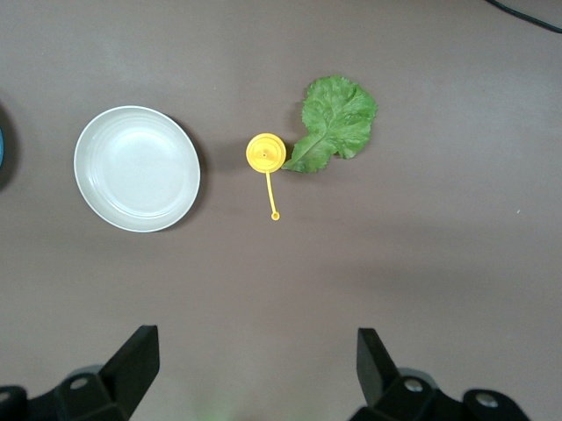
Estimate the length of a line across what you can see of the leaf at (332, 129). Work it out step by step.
Physical size ≈ 14.0 cm
Opposite edges: (321, 168), (349, 79)
Apparent size = √((349 - 321)² + (168 - 79)²) = 93 px
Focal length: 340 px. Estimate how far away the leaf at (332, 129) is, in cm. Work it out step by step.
Depth = focal length · physical size / apparent size = 340 · 14.0 / 93 = 51.2 cm
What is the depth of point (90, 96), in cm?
52.8
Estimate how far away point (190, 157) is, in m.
0.53
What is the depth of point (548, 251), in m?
0.57
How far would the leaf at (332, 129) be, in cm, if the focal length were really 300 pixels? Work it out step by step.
Depth = focal length · physical size / apparent size = 300 · 14.0 / 93 = 45.2 cm
